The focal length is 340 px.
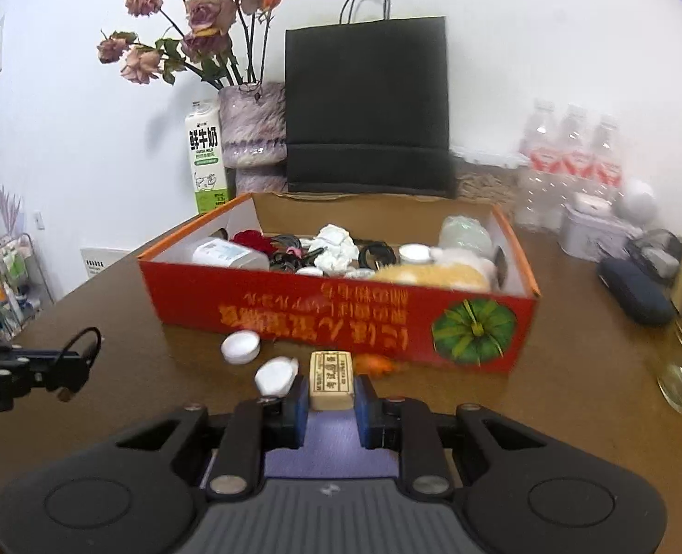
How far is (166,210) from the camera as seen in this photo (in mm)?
817

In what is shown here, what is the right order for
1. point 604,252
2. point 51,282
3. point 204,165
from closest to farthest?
point 604,252
point 204,165
point 51,282

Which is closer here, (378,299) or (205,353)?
(378,299)

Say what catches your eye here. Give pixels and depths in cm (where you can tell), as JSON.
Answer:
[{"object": "lilac cloth", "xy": [330, 445]}, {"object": "round cap", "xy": [240, 347], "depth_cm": 25.9}, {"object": "rounded case", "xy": [277, 375], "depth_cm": 22.7}, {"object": "red box", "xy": [330, 320], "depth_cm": 24.7}, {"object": "small cream bar", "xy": [330, 380], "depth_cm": 13.5}]

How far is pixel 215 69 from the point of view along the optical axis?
48.5 cm

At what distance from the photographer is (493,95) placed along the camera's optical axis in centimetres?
47.6

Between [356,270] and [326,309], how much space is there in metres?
0.13

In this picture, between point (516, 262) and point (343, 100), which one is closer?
point (516, 262)

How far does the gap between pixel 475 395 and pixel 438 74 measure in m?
0.40

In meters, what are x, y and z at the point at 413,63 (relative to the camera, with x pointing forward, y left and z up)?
(0.405, -0.101, 0.298)

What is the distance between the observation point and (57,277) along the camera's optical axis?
3.994 ft

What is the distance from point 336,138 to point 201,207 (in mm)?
315

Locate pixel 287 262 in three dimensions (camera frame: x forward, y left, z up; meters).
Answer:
(0.379, 0.059, 0.017)

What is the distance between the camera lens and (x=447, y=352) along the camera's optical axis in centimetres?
23.5

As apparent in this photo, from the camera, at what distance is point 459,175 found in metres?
0.47

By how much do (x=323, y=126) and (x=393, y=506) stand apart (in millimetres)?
520

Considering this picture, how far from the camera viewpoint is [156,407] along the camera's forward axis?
21.1cm

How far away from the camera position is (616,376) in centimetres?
21.3
